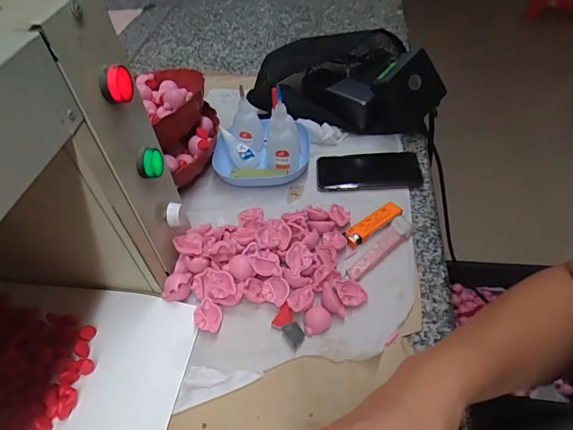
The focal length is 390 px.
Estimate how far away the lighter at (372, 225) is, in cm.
46.6
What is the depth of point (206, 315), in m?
0.401
